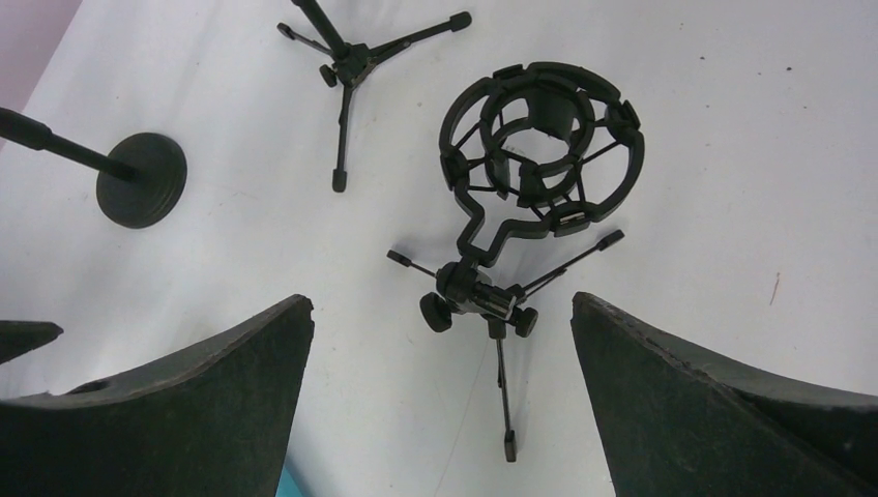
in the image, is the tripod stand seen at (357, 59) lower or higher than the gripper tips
higher
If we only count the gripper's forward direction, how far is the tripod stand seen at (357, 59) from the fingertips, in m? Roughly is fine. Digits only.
0.32
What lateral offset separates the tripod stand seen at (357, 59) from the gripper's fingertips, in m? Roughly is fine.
0.08 left
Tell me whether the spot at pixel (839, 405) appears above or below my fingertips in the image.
below
